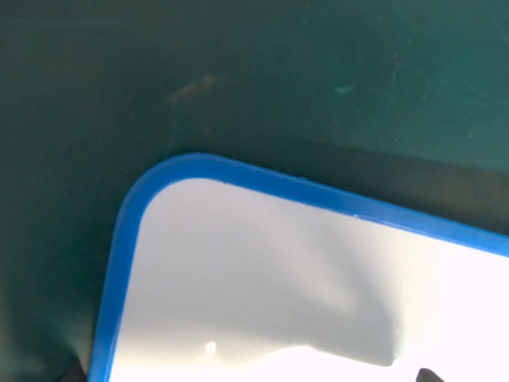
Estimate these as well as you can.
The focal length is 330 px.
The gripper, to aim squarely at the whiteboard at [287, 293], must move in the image up.
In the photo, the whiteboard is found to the right of the gripper.
